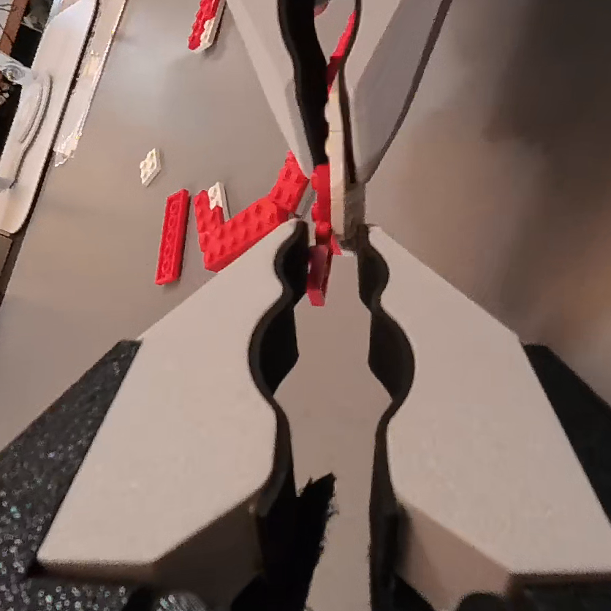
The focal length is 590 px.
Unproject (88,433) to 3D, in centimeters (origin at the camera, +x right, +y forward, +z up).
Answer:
(-2.9, 8.1, -1.7)

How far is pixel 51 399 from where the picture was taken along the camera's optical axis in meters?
0.376

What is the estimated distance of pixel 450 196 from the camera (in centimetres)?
17.8

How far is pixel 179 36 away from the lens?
1.202 ft

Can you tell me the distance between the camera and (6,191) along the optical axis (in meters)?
0.576

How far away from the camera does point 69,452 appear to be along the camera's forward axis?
0.255 ft

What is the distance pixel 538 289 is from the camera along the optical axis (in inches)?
5.89

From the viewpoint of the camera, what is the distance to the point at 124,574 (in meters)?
0.065

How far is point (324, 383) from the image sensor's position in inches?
7.90

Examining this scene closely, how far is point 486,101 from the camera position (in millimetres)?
176
